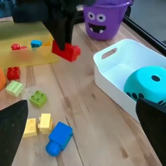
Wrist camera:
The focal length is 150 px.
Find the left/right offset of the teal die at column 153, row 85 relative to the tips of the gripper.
The lateral move that lines the hand up with the teal die at column 153, row 85 is 0.145 metres to the right.

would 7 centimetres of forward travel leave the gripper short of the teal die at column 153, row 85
yes

